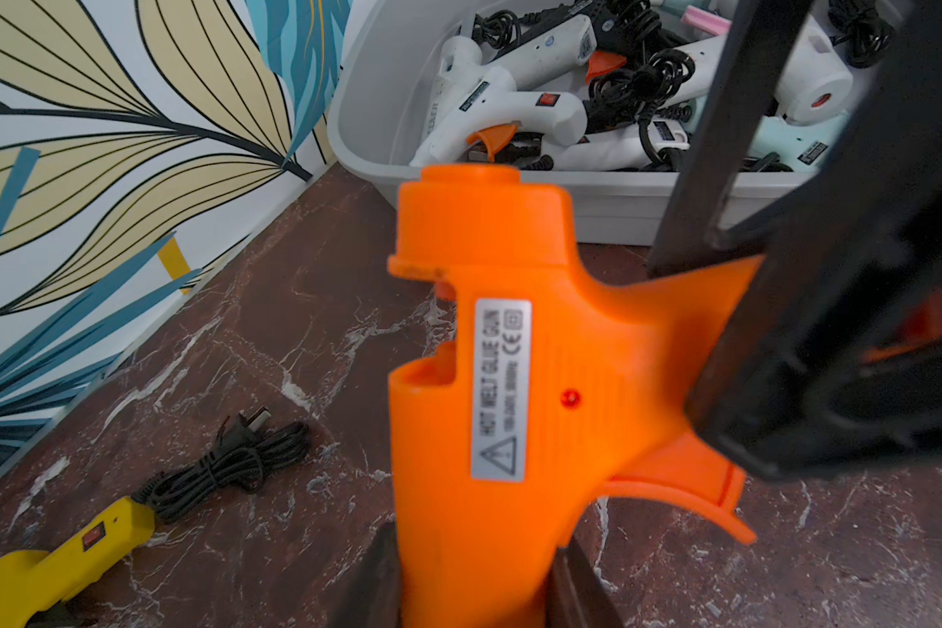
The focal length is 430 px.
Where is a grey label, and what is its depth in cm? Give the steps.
Position in the image: (504, 316)
Opposite edges: (497, 480), (504, 299)
Size in pixels = √((504 - 497)² + (480 - 299)²) = 181 px
True size ≈ 2.8 cm
Distance = focal length × true size / size in pixels = 430 × 2.8 / 181 = 6.7 cm
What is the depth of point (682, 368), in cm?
6.6
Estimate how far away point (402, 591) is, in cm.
7.4
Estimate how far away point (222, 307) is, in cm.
38.7
